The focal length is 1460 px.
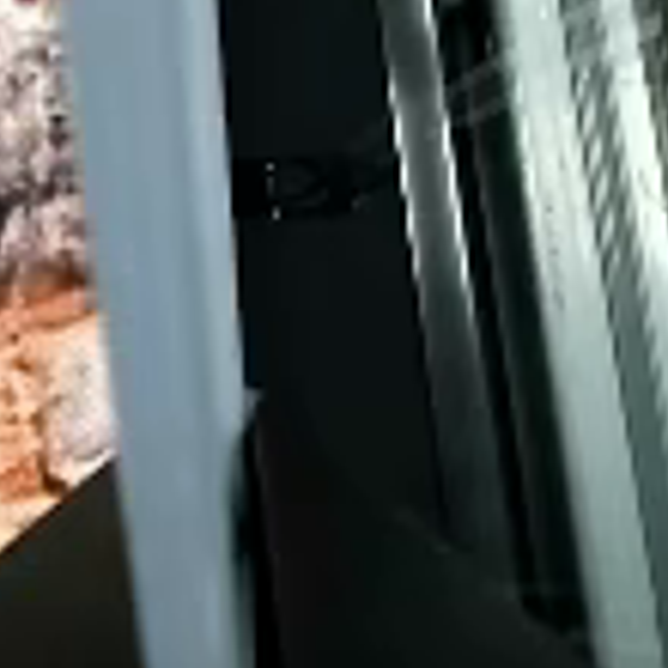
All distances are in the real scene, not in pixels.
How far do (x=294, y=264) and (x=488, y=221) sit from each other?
0.143ft

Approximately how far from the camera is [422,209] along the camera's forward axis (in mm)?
314

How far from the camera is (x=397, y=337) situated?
31.3 cm

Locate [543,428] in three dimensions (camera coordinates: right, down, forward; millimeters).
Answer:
(44, 20, 321)

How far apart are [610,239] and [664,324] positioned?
0.071 ft

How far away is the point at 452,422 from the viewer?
0.316 m

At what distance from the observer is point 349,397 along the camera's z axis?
1.020ft

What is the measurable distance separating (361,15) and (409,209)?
4.3 centimetres

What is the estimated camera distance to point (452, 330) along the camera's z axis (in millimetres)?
315

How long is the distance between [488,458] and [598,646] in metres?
0.047

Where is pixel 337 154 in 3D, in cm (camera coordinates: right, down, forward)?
(0.1, -3.8, 30.9)

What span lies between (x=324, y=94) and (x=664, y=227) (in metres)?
0.079

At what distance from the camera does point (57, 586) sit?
7.9cm

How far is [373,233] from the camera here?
0.311 metres

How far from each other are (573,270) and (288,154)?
0.220 feet

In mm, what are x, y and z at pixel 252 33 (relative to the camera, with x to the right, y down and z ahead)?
(-17, -63, 303)

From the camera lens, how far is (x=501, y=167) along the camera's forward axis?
1.041ft

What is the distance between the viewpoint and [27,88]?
0.912 ft
